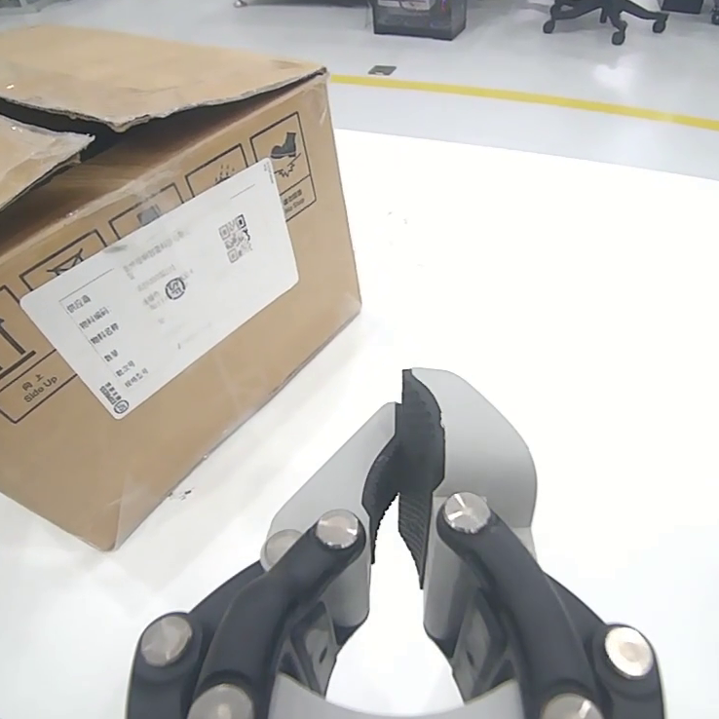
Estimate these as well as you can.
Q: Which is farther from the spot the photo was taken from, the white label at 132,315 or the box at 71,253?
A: the white label
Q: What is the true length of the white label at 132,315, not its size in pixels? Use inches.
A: around 4.9 inches
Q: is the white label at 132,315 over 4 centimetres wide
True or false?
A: true
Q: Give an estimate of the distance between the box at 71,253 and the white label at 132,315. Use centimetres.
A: around 3.7 centimetres
